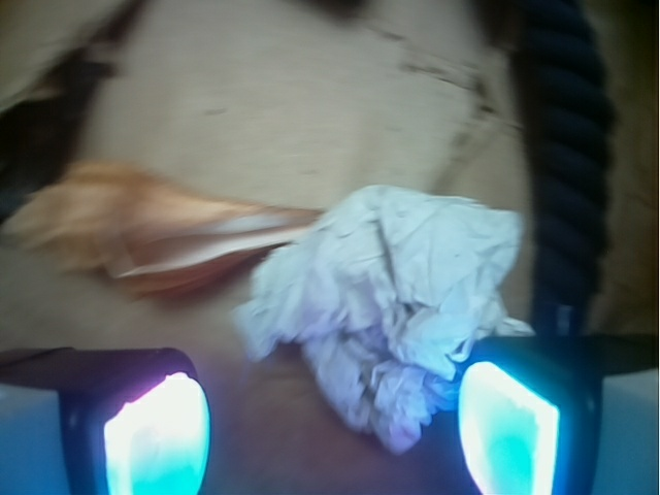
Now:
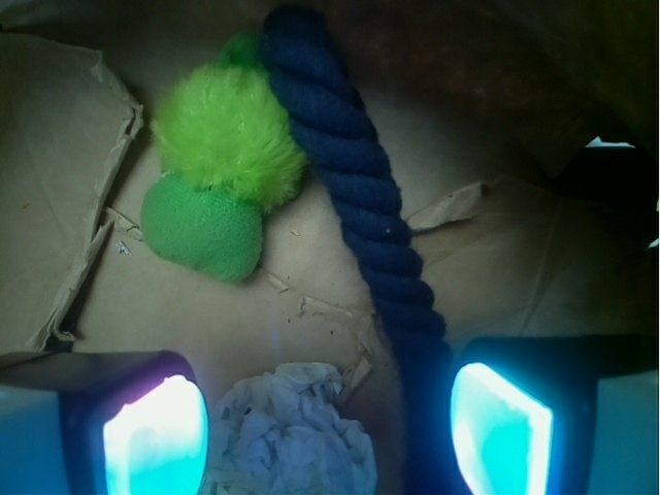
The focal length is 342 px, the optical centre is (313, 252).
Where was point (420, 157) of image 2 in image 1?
out of view
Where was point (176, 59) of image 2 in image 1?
out of view
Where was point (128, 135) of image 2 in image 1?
out of view
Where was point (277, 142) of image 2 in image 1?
out of view
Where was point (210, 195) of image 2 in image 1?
out of view
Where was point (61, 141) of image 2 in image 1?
out of view
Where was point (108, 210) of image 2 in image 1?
out of view
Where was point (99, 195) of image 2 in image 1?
out of view
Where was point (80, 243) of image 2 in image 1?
out of view
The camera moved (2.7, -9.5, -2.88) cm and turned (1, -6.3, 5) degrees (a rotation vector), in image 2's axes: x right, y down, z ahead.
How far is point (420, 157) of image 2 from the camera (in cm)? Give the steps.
In image 1: out of view, so can't triangulate
Estimated depth ≈ 10.7 cm
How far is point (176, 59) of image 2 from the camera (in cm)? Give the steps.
In image 1: out of view, so can't triangulate
Estimated depth ≈ 11.6 cm
